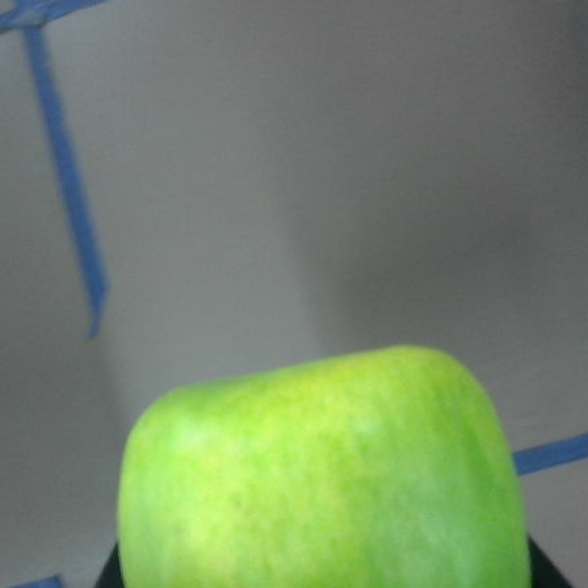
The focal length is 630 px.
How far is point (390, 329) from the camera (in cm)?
26.0
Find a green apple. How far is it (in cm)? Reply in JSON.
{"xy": [328, 504], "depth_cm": 11.2}
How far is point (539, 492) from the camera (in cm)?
25.7
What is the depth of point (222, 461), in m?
0.117
